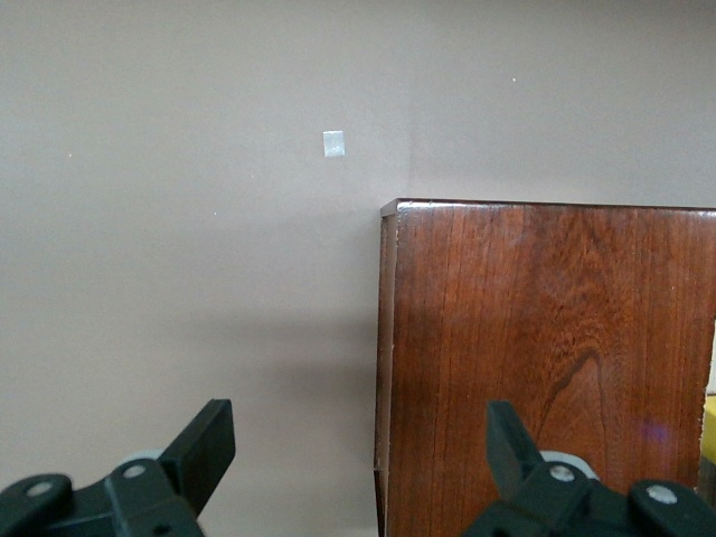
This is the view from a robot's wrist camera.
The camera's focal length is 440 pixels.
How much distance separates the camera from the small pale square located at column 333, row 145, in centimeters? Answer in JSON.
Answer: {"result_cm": 52.5}
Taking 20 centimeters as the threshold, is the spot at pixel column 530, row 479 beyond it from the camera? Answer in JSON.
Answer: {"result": false}
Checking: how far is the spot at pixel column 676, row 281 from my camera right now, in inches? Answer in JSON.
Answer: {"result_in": 13.2}
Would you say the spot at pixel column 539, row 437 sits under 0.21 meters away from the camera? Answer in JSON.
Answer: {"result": false}
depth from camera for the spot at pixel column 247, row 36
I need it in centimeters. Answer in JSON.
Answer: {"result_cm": 51.0}
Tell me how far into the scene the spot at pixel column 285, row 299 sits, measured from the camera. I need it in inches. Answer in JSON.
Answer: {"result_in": 21.3}
